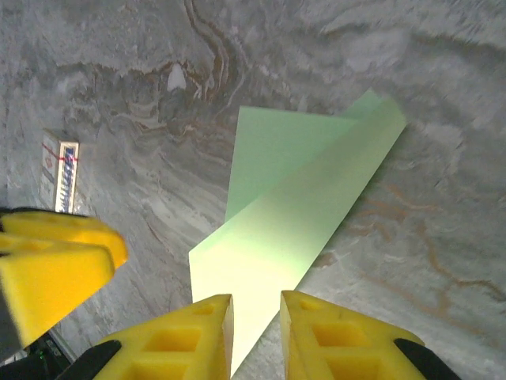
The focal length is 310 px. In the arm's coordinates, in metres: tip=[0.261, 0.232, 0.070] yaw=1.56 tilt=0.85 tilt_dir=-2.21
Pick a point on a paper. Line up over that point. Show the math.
Paper: at (303, 168)
Where the gripper would land: (342, 272)
Offset right in the image: about -0.015 m
Offset up in the image: about 0.046 m
Image right, in the arm's axes = (cos(yaw), sin(yaw)) = (cos(1.56), sin(1.56)) = (0.011, 1.000)
Image up, in the arm's axes = (-sin(yaw), cos(yaw)) = (-1.000, 0.011)
Move = offset right * image right + offset up * image up = -0.015 * (0.011, 1.000) + 0.046 * (-1.000, 0.011) = (-0.046, -0.014) m
Goal = tip + move = (0.261, 0.232) + (-0.046, -0.014) = (0.215, 0.218) m
Length of the move = sqrt((-0.046)^2 + (-0.014)^2) = 0.048 m
Lined up already (within 0.02 m)? 0.048 >= 0.02, so no
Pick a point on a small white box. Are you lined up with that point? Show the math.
Small white box: at (60, 150)
Where the gripper would land: (342, 272)
Offset right in the image: about -0.295 m
Offset up in the image: about 0.085 m
Image right, in the arm's axes = (cos(yaw), sin(yaw)) = (cos(1.56), sin(1.56)) = (0.011, 1.000)
Image up, in the arm's axes = (-sin(yaw), cos(yaw)) = (-1.000, 0.011)
Move = offset right * image right + offset up * image up = -0.295 * (0.011, 1.000) + 0.085 * (-1.000, 0.011) = (-0.088, -0.294) m
Goal = tip + move = (0.261, 0.232) + (-0.088, -0.294) = (0.173, -0.062) m
Length of the move = sqrt((-0.088)^2 + (-0.294)^2) = 0.307 m
Lined up (within 0.02 m)? 0.307 >= 0.02, so no
